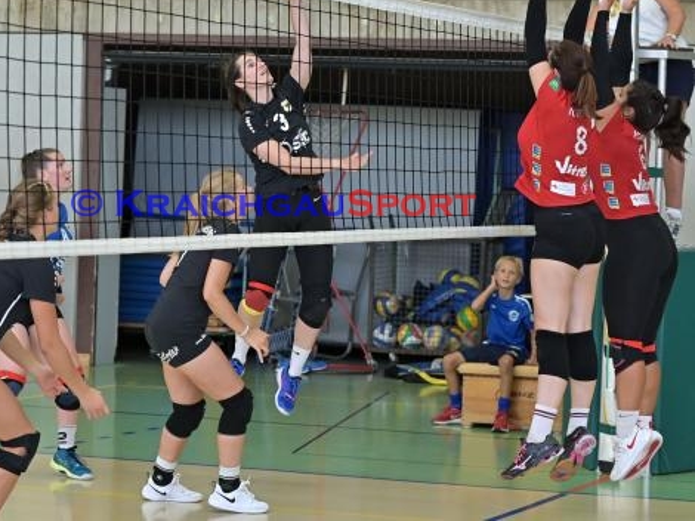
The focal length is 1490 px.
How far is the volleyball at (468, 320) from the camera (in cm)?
1367.2
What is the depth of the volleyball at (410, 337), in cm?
1438.3
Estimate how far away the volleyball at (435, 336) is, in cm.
1425.0
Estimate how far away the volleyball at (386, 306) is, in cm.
1453.9
